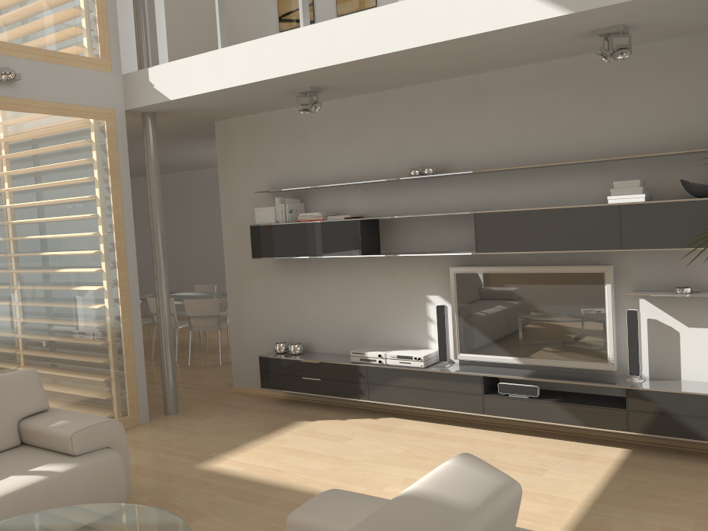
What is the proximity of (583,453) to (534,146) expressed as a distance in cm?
217

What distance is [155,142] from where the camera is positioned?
6.06 metres

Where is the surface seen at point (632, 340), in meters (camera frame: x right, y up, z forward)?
(1.87, -0.51, 4.63)

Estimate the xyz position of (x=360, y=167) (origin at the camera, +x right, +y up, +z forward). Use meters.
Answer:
(0.06, 0.84, 5.88)

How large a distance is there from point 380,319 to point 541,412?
1616 millimetres

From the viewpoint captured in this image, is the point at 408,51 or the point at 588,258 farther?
the point at 588,258

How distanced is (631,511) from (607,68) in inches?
112

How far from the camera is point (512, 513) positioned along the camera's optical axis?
7.31 ft

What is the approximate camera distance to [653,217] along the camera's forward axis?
4330 millimetres

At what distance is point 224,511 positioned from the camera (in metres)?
4.04

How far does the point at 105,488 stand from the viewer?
386 centimetres

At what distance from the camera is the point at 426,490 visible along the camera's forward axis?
2066mm

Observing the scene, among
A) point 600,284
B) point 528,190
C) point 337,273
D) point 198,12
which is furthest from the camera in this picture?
point 198,12

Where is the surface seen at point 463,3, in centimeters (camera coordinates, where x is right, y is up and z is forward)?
(65, 155, 407)

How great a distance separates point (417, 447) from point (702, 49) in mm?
3251

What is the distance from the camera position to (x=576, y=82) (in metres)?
4.81

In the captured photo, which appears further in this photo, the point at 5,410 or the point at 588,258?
the point at 588,258

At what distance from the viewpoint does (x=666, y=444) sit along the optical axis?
15.4ft

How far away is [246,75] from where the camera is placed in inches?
199

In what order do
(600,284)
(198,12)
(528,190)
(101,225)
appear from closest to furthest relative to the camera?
(600,284) < (528,190) < (101,225) < (198,12)

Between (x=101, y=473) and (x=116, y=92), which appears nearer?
(x=101, y=473)

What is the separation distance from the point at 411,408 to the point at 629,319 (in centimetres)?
198

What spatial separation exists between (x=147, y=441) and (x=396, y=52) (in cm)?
352
